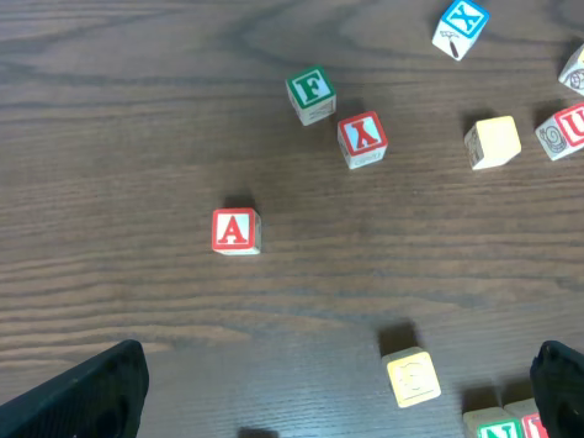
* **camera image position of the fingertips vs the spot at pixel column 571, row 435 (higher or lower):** Higher.
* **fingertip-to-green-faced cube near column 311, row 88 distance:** 252 mm.
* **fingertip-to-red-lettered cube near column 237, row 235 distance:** 203 mm.
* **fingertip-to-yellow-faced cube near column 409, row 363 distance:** 192 mm.
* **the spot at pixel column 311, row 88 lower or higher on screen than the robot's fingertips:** Higher.
